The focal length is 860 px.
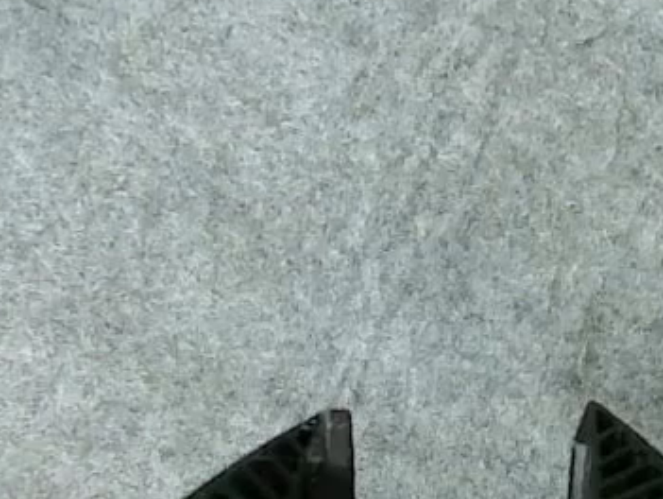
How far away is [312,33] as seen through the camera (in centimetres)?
24.8

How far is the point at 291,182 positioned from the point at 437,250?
0.045 metres

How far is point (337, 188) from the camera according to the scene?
24.2cm

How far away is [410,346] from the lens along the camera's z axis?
240mm

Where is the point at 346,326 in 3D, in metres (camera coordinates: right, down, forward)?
(0.004, 0.021, 0.239)

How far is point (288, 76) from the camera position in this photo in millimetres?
246

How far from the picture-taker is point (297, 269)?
0.788 feet

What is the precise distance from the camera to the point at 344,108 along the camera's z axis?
0.244m

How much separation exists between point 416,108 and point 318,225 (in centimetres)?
4.3

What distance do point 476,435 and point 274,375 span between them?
5.9cm

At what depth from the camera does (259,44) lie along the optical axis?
0.249 m

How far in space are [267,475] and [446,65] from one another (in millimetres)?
158

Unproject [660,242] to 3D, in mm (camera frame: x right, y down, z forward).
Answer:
(92, -2, 236)

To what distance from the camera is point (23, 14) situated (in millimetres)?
258

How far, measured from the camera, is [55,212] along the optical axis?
0.250 meters

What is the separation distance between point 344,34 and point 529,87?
5.5 cm

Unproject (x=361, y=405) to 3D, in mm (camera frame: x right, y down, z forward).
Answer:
(8, 44, 239)
